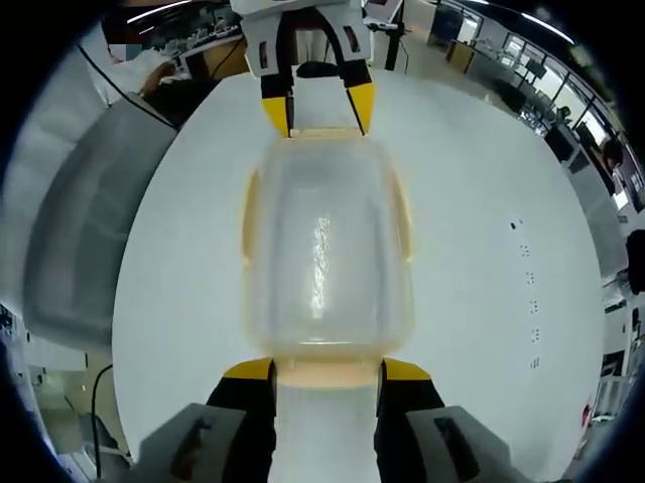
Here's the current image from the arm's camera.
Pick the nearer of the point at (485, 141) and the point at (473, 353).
The point at (473, 353)
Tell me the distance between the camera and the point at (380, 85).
34.4 cm
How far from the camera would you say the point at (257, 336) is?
18.0 cm
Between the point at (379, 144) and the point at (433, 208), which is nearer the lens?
The point at (433, 208)
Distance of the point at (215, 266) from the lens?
20.4 cm
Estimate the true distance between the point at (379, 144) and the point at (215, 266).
26.5 cm
